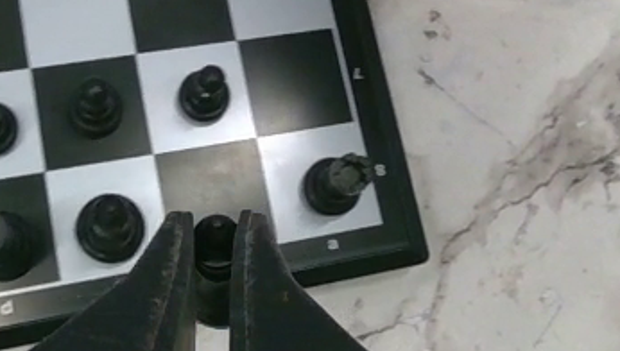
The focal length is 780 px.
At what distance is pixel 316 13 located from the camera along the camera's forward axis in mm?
248

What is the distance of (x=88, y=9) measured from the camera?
0.755 feet

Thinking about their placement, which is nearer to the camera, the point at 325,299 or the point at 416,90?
the point at 325,299

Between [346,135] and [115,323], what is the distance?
158 millimetres

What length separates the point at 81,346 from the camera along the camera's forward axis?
0.083 m

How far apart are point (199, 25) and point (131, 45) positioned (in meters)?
0.022

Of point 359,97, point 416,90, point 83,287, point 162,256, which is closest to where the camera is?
point 162,256

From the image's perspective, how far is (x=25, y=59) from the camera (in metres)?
0.223

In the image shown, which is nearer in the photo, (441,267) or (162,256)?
(162,256)

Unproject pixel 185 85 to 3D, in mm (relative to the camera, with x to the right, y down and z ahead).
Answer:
(-38, -27, 230)

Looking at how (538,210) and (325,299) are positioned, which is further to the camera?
(538,210)

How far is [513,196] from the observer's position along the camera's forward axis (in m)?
0.270

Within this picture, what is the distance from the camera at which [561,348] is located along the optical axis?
0.867ft

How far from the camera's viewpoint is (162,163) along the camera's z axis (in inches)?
8.95

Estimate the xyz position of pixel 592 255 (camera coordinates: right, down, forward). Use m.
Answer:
(0.095, 0.027, 0.273)

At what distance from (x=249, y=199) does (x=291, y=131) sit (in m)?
0.025

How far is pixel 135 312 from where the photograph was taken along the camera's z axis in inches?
3.73

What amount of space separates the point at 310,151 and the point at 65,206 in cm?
7.5

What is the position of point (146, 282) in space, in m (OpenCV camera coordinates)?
(-0.023, 0.014, 0.106)

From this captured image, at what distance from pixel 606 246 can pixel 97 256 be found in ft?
0.563

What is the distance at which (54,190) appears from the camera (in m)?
0.219

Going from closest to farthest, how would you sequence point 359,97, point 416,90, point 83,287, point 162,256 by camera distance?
point 162,256 → point 83,287 → point 359,97 → point 416,90

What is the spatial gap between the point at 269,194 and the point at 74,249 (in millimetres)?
59
